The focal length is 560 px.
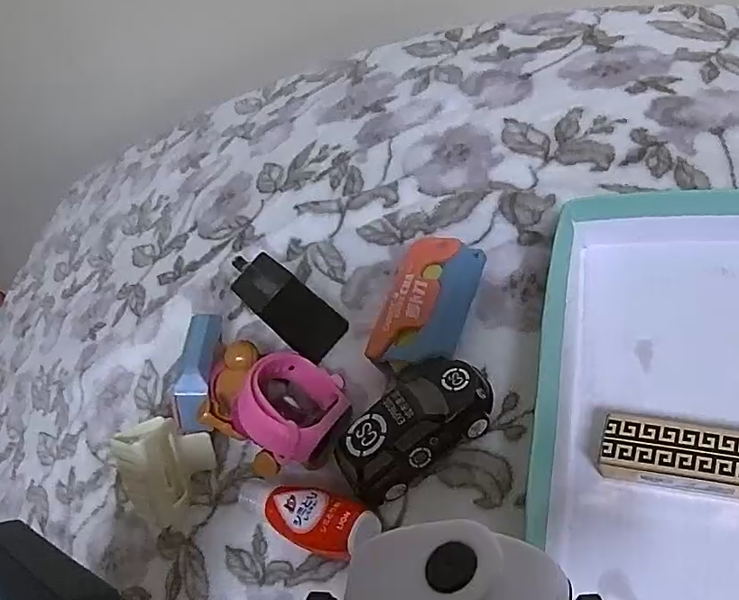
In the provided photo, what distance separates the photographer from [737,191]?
19.6 centimetres

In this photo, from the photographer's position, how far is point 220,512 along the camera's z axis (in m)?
0.267

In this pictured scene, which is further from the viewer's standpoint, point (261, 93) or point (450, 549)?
point (261, 93)

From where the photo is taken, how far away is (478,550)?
0.090m

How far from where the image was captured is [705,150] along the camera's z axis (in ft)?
0.833

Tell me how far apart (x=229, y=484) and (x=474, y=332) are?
148 mm

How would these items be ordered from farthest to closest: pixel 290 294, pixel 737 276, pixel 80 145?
pixel 80 145
pixel 290 294
pixel 737 276

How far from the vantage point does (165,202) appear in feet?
1.743

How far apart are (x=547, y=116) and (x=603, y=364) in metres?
0.183

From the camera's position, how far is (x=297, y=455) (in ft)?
0.720

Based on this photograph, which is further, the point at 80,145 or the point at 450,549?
the point at 80,145

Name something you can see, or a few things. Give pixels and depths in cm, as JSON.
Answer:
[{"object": "teal-rimmed white tray", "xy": [550, 384], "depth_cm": 19.1}, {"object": "gold patterned lighter", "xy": [709, 456], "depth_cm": 15.4}]

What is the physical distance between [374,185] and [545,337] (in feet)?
0.635

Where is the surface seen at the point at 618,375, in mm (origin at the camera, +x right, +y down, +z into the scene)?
(99, 27, 204)

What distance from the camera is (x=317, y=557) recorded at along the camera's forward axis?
22.5 cm

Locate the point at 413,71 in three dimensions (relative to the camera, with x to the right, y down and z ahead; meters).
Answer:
(0.030, -0.194, 0.437)

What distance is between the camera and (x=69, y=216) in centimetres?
72.2

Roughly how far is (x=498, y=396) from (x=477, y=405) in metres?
0.016
